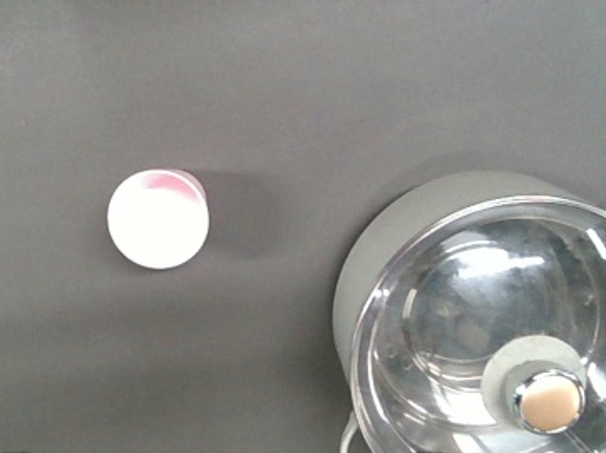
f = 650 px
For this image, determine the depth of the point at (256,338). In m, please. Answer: about 0.598 m
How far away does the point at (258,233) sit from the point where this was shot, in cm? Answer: about 57.8 cm
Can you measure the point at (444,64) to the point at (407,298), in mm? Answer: about 199 mm
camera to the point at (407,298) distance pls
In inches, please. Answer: about 21.5 in
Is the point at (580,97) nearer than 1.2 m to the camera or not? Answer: yes
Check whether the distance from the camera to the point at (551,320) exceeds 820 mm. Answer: no
